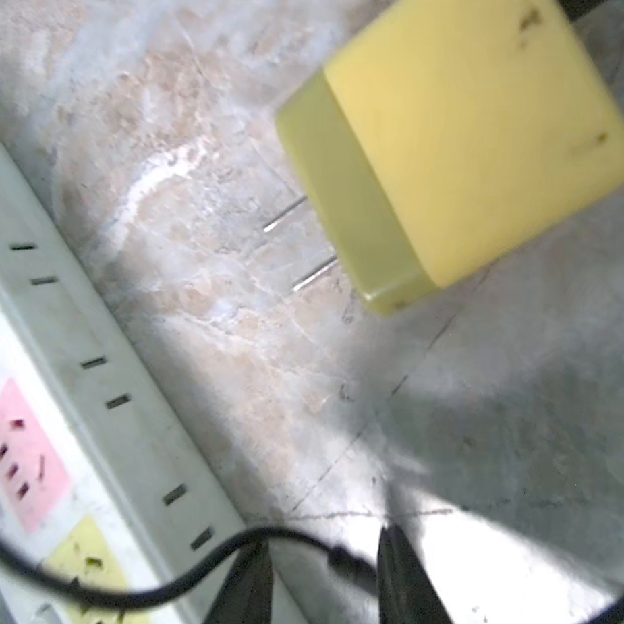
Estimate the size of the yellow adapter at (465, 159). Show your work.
Physical size ≈ 3.8 cm
Edge pixels: (381, 15), (517, 247)
Size in pixels = √((517 - 381)² + (247 - 15)²) = 269 px
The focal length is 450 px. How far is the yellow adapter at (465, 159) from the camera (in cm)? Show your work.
Distance from the camera = focal length · physical size / size in pixels = 450 · 3.8 / 269 = 6.4 cm
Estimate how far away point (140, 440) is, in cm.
12.4
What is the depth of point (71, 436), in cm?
11.6
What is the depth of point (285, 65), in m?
0.108
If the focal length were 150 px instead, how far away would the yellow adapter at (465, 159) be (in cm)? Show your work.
Distance from the camera = focal length · physical size / size in pixels = 150 · 3.8 / 269 = 2.1 cm
